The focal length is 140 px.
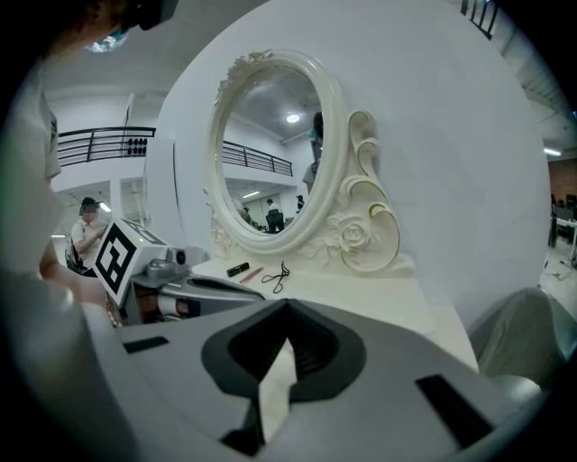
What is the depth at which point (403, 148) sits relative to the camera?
19.1cm

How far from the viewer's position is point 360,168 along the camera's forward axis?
218 mm

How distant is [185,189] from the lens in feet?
2.62

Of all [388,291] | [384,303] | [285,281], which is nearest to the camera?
[384,303]

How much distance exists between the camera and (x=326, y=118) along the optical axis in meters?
0.22

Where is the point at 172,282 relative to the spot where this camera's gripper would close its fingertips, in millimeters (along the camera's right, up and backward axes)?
(-123, -5, -12)

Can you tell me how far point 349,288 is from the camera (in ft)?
0.78

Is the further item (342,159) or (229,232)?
(229,232)

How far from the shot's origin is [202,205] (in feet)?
2.15

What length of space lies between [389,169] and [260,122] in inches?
15.65

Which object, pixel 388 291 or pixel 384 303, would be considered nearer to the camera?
pixel 384 303

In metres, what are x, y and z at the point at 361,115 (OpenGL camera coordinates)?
(0.127, 0.204, -0.181)

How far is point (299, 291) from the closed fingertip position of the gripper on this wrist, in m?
0.17

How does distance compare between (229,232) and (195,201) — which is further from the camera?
(195,201)

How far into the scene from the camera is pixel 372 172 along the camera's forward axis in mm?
211

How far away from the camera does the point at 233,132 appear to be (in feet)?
1.42

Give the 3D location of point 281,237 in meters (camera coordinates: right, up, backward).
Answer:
(-0.019, -0.017, -0.336)

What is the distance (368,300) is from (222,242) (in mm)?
524

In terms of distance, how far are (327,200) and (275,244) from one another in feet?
0.58

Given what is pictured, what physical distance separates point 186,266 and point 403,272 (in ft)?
1.20

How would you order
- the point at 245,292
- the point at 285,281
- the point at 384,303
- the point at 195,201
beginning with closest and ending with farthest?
1. the point at 245,292
2. the point at 384,303
3. the point at 285,281
4. the point at 195,201

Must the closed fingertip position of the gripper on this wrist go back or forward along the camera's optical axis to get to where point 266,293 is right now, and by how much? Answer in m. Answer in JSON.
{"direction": "forward", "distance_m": 0.161}

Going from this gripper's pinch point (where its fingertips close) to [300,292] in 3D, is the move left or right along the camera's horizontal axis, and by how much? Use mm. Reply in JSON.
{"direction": "right", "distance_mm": 29}

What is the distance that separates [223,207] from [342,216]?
431 mm

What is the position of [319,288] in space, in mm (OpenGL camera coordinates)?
(61, -115, -259)

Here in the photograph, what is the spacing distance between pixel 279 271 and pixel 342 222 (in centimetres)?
21.1

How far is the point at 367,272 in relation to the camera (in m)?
0.25
